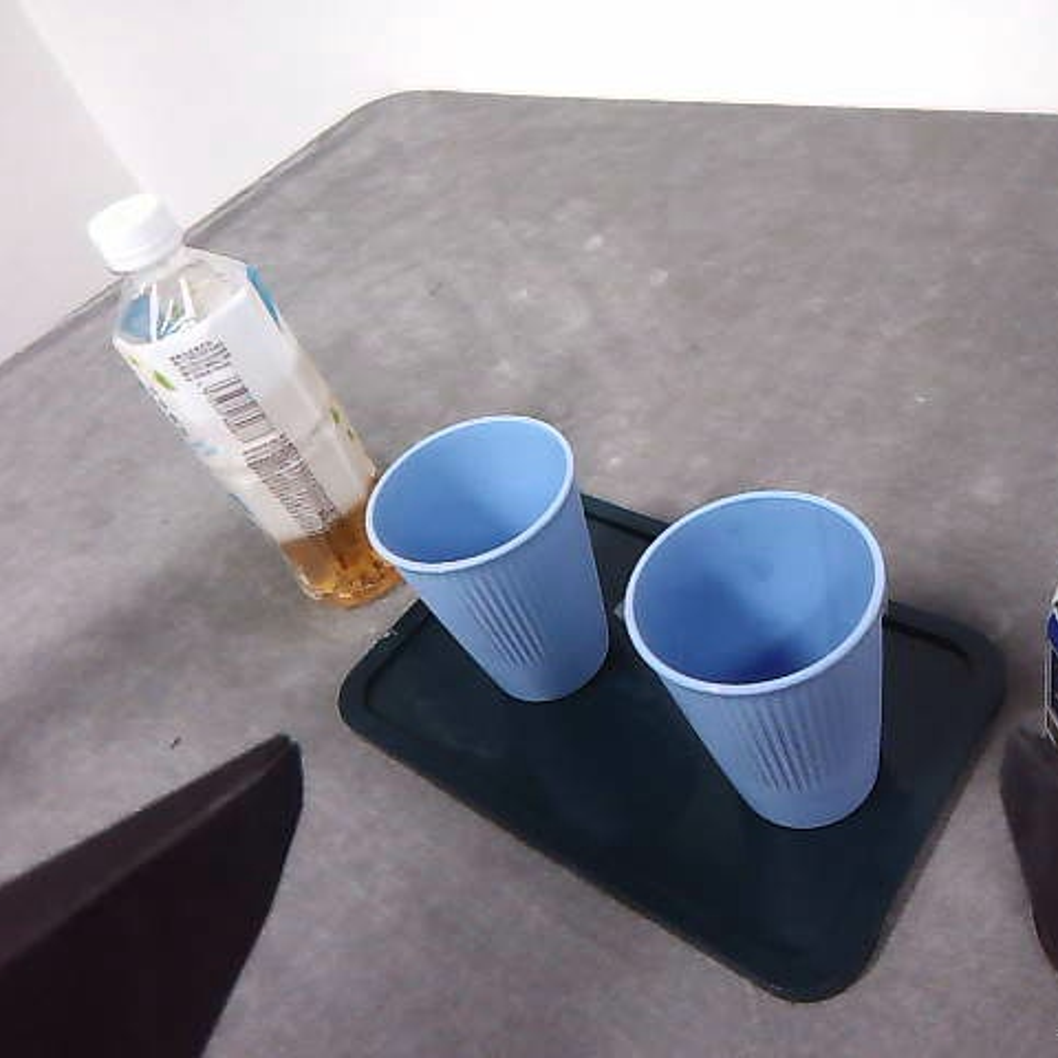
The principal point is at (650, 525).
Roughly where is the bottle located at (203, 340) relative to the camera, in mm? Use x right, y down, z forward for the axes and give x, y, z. (-174, -72, 390)
